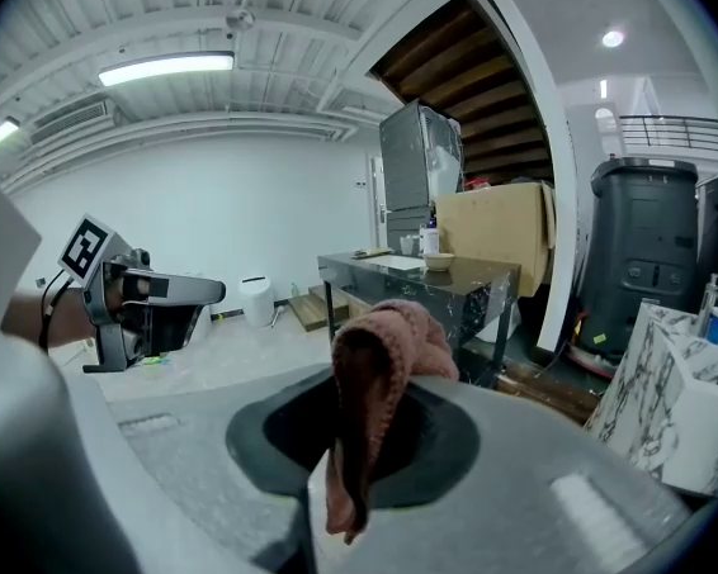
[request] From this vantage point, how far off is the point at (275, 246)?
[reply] 99.3in
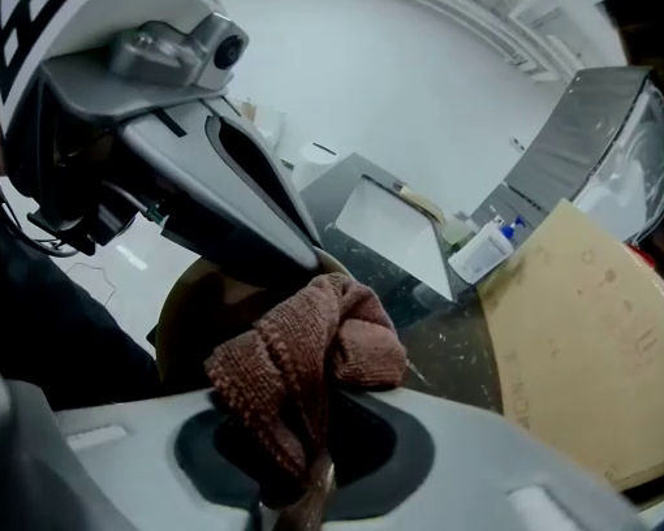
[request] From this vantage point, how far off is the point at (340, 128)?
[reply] 83.4in
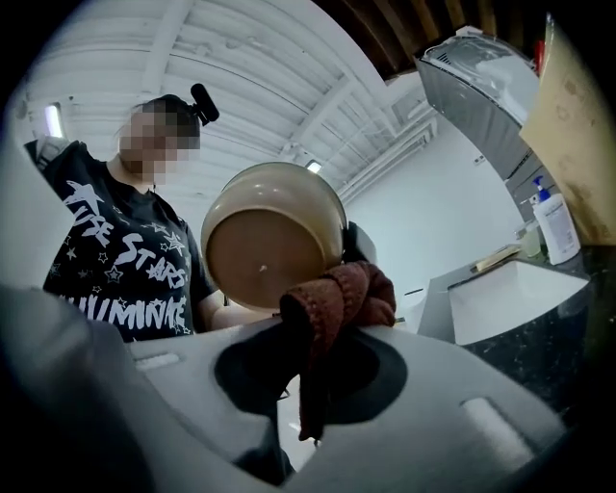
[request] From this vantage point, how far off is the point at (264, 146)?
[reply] 67.1in
